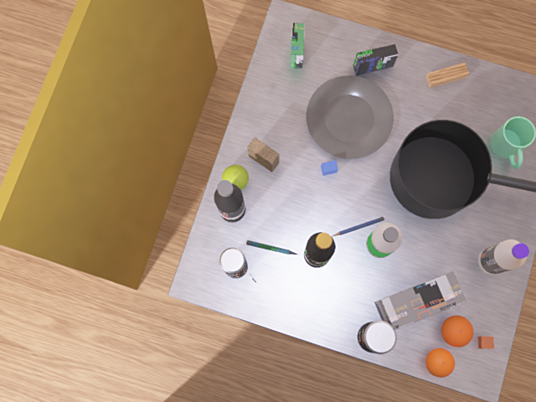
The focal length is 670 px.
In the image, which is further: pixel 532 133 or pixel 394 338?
pixel 532 133

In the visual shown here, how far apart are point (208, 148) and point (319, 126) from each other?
0.71m

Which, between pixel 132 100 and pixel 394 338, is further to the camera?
pixel 132 100

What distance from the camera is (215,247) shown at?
1.51m

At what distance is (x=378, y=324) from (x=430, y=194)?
34.6cm

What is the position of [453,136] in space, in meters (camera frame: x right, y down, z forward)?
(0.417, -0.144, 1.514)

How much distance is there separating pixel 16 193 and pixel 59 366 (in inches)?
45.36

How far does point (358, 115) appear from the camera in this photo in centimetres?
156.3

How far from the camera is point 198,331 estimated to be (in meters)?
2.07

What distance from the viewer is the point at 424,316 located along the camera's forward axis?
54.04 inches

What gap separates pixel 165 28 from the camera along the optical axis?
1.55m

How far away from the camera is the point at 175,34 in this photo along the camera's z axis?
1.64 metres

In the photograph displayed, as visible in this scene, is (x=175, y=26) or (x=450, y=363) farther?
(x=175, y=26)

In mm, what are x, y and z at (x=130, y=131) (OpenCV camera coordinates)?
(-313, -157, 1528)

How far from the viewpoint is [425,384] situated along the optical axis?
80.01 inches

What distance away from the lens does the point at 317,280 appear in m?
1.49

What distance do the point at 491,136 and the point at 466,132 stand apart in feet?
0.41
